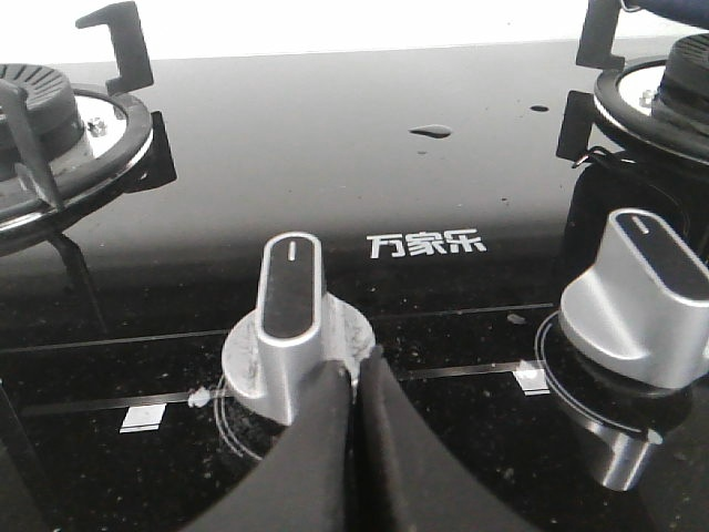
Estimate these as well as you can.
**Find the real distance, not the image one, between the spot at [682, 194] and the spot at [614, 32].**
Roughly 5.7 inches.

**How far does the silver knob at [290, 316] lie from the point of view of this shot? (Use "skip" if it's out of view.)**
Roughly 5.2 inches.

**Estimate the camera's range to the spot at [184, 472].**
Roughly 5.6 inches.

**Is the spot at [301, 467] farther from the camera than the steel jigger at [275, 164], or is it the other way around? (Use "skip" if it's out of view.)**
skip

